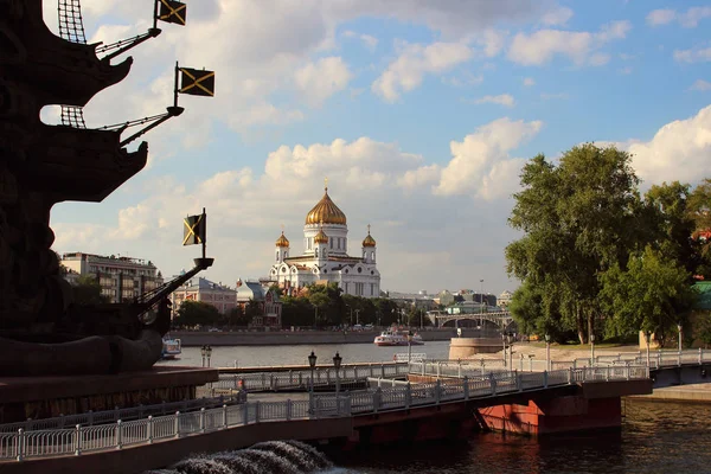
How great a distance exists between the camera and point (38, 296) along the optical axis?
1112 inches

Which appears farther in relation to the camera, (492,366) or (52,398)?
(492,366)

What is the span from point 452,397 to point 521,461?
3863 mm

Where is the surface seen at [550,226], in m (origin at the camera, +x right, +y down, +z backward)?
(16.17, -0.84, -72.56)

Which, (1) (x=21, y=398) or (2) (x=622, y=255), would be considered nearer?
(1) (x=21, y=398)

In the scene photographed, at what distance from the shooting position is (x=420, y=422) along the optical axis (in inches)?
1401

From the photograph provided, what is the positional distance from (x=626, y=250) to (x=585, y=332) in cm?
1022

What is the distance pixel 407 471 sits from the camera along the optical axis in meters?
30.8

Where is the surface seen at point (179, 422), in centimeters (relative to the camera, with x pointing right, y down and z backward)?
(-488, 514, -2425)

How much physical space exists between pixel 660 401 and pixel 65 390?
40.0 meters

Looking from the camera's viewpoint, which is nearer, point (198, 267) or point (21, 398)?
point (21, 398)

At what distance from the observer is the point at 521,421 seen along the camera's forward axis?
39.2m

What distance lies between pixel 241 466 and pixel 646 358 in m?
30.1

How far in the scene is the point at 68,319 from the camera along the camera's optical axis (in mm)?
29734

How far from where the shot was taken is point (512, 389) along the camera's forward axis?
37438 mm

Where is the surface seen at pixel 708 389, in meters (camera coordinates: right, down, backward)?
(21.27, 9.19, -52.75)

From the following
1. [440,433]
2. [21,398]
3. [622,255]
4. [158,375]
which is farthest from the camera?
[622,255]

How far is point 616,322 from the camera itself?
6506 cm

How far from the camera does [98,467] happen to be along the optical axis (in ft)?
69.9

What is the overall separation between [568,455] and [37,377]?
2015cm

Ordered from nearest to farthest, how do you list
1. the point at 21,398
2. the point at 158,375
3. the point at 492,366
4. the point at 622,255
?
1. the point at 21,398
2. the point at 158,375
3. the point at 492,366
4. the point at 622,255

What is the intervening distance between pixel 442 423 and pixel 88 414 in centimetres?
1724

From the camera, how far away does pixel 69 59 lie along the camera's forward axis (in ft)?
97.0
